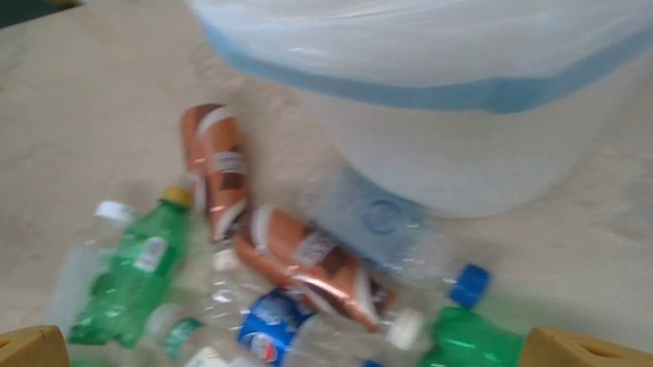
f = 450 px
Prompt: Which item is bigger in physical size, the blue cap near (471, 281) or the blue label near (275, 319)?
Response: The blue label.

Prompt: To put the blue cap near (471, 281) where the blue label is, should it go right or left in the photo?
Response: Left.

